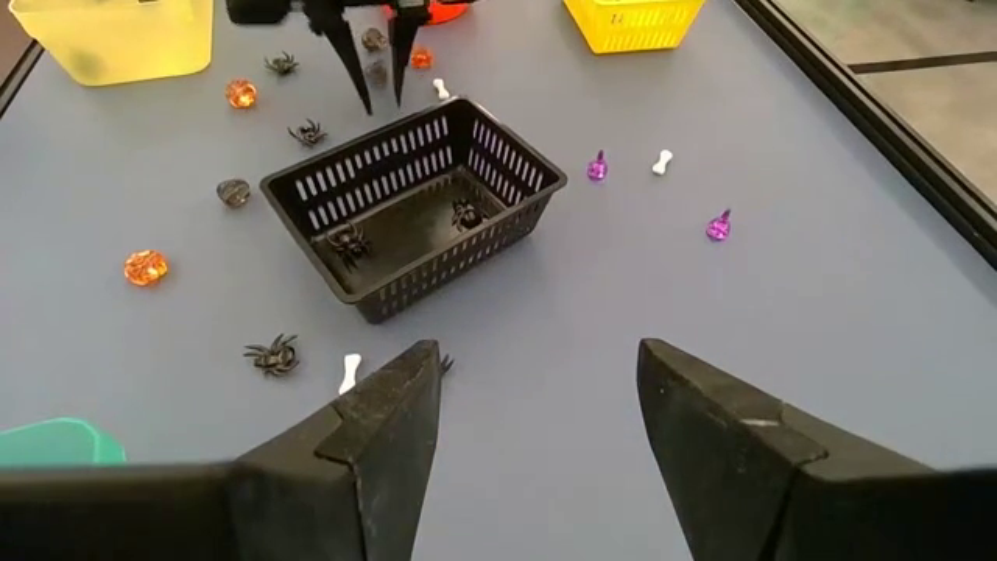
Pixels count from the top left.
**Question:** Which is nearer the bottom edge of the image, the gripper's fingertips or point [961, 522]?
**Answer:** Point [961, 522].

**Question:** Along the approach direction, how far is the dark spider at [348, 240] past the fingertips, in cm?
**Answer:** 23.1 centimeters.

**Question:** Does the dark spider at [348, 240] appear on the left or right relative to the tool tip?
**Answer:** Left.

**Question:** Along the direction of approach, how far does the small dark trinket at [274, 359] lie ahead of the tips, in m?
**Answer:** 0.158 meters.

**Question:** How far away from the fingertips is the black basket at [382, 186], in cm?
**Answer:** 27.1 centimeters.

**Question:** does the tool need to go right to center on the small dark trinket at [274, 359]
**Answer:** No.

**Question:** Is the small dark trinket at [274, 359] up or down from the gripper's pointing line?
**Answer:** Down.

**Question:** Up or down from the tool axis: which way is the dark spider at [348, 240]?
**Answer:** Down.

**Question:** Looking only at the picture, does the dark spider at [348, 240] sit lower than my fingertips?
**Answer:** No.

